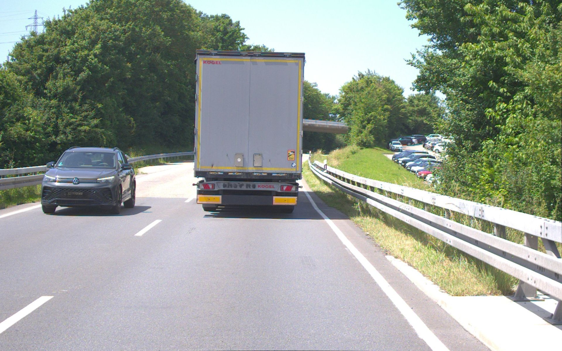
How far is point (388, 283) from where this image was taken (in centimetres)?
1174

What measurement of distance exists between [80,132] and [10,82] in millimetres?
6549

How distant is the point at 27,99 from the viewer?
66006mm

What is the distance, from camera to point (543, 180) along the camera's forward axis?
72.7 feet

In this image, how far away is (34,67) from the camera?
70.4m

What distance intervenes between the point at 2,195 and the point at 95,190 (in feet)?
10.8

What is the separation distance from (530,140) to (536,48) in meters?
2.28

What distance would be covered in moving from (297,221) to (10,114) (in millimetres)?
44786

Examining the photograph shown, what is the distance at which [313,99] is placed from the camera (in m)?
23.1

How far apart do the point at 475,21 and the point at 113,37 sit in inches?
2004

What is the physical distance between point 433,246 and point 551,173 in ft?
24.8

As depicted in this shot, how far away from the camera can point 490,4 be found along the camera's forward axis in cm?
2803

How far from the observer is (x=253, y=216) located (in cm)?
2366

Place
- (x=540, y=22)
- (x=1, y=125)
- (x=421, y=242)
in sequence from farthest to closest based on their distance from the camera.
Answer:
(x=1, y=125) > (x=540, y=22) > (x=421, y=242)

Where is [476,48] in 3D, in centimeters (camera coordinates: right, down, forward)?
(539, -336, 2734)

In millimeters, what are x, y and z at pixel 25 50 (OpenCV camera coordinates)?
(-18166, -8664, 71942)

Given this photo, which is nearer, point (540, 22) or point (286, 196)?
point (286, 196)

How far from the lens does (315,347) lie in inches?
310

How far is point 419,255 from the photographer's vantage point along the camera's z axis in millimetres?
13361

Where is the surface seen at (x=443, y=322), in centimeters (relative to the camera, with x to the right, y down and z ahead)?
(147, 134, 897)

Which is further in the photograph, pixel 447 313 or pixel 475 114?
pixel 475 114

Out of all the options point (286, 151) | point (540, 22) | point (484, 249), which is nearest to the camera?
point (484, 249)

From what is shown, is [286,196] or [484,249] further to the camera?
[286,196]
